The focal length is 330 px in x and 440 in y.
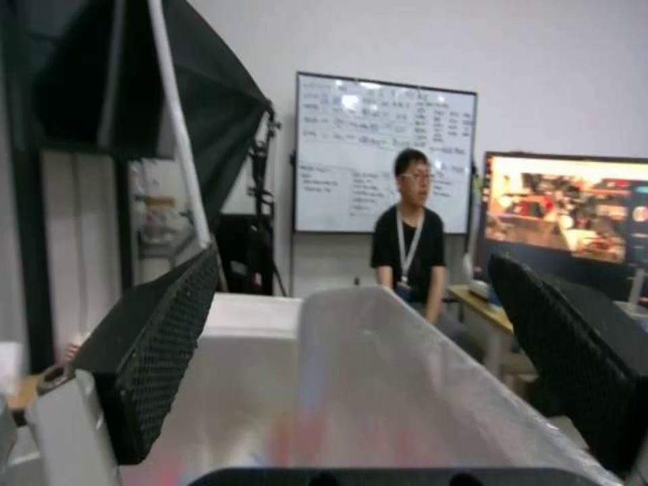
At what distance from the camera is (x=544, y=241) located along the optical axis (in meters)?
1.141

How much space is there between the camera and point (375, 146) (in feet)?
8.010

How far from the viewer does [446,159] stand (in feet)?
8.437

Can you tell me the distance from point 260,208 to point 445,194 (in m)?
1.509

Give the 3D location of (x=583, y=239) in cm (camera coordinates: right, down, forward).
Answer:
(86.2, -0.5, 108.9)

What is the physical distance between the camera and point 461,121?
2540 millimetres

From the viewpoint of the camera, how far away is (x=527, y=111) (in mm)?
2646

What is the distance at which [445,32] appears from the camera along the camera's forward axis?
247.6 centimetres

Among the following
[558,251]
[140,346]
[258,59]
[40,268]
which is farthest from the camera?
[258,59]

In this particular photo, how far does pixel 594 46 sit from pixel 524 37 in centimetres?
61.9

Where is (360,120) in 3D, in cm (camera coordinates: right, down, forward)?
(25.2, -66.6, 239.5)

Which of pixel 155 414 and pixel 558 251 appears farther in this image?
pixel 558 251

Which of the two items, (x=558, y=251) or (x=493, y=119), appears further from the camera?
(x=493, y=119)

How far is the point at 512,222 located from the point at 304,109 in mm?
1552

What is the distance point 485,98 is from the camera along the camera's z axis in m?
2.583

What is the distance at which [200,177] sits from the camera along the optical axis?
1.127 metres

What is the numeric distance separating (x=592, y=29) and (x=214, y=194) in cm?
315.9

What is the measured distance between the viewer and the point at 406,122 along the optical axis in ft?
8.078

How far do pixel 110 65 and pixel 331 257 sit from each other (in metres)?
1.939

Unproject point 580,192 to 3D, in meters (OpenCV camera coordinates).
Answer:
(0.848, -0.125, 1.086)

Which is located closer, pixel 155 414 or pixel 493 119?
pixel 155 414

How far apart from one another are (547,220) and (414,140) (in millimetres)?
1467

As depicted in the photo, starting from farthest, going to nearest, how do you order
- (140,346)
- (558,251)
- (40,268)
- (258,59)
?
1. (258,59)
2. (558,251)
3. (40,268)
4. (140,346)
